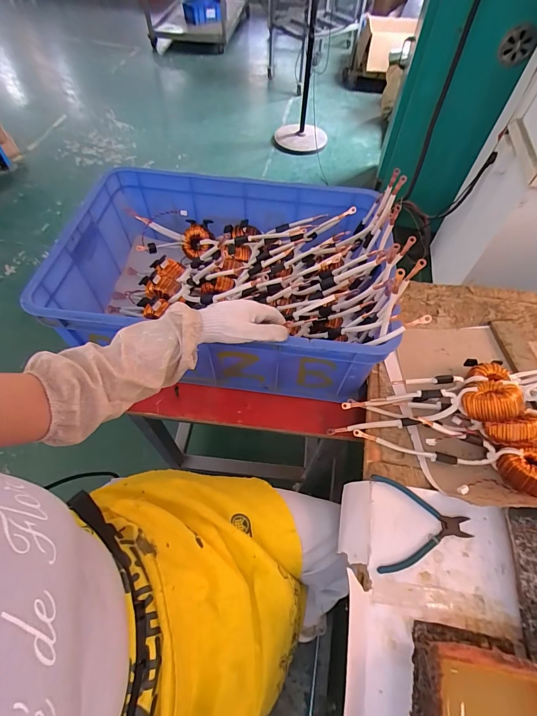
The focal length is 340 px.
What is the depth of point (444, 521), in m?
0.48
